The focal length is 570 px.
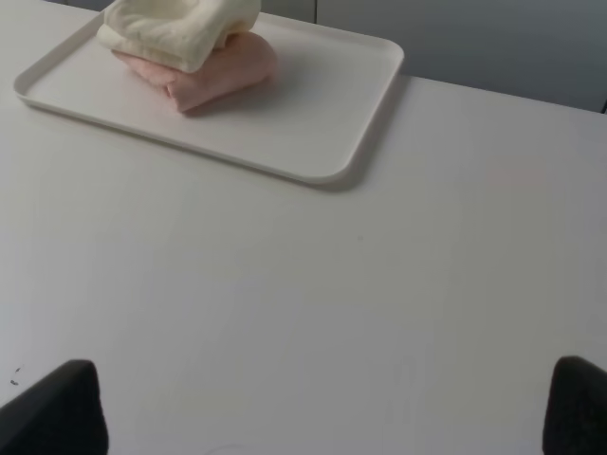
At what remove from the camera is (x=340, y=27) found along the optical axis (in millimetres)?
788

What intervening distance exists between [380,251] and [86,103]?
0.349 m

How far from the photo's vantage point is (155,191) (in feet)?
1.694

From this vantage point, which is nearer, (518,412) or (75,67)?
(518,412)

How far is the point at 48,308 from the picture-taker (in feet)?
1.412

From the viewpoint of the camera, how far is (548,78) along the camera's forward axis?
71.6 cm

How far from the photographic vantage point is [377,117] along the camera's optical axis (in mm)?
595

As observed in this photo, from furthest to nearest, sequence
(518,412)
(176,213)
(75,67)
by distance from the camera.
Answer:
(75,67)
(176,213)
(518,412)

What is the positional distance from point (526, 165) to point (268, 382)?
1.082 feet

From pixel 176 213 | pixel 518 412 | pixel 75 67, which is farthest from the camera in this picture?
pixel 75 67

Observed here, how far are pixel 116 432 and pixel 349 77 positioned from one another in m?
0.444

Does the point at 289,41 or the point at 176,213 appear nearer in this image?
the point at 176,213

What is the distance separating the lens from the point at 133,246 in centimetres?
47.1

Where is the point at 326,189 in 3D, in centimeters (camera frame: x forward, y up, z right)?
(52.3, 3.9, 2.3)

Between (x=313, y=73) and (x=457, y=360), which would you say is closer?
(x=457, y=360)

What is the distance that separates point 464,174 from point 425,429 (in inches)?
10.10

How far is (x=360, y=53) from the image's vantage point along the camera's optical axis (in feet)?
2.227

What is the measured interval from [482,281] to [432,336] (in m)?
0.070

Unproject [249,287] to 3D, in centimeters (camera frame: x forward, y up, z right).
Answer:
(44.6, -4.4, -4.1)

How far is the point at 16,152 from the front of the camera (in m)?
0.548

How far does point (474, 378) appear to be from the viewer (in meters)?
0.398

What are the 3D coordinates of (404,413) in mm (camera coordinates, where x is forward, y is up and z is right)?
(380, -120, 68)

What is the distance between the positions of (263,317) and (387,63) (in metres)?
0.372
